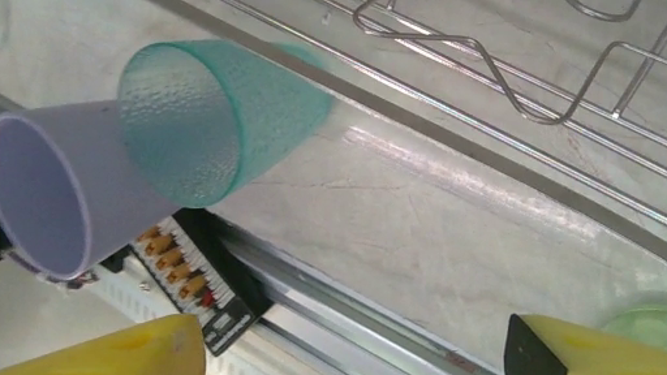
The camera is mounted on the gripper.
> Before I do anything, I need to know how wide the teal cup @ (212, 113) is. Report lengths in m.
About 0.083 m.
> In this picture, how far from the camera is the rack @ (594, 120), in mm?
About 236 mm.
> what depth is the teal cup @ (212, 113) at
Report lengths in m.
About 0.216 m.
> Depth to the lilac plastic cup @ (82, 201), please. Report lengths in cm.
About 22.5 cm.
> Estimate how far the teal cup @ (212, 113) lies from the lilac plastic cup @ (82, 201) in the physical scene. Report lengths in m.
About 0.072 m.
